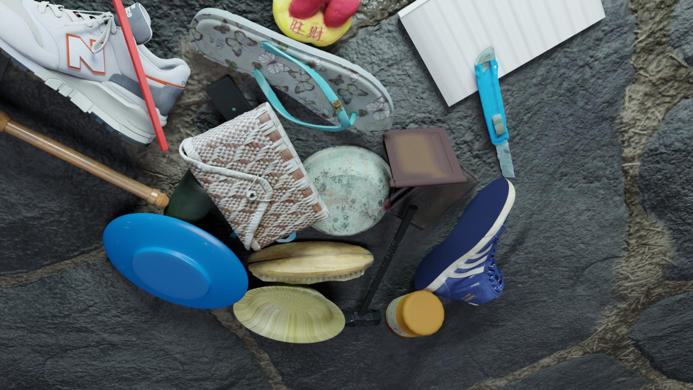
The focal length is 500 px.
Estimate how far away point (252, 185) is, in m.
0.61
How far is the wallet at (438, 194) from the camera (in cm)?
71.2
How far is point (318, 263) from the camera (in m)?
0.75
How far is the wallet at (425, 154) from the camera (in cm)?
63.7
